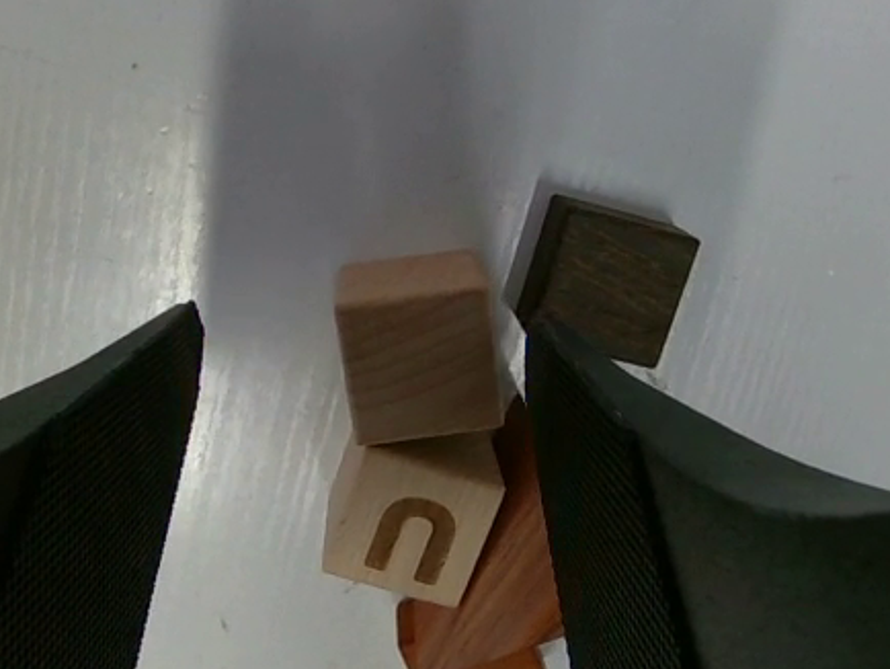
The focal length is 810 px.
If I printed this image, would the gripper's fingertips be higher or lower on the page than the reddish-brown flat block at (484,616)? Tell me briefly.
The gripper's fingertips are higher in the image.
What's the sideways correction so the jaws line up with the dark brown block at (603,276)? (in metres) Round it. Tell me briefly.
Just about 0.05 meters right.
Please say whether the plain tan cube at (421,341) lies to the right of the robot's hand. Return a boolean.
true
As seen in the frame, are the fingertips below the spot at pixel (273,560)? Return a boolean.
False.
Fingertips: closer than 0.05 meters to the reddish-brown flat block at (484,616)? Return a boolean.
false
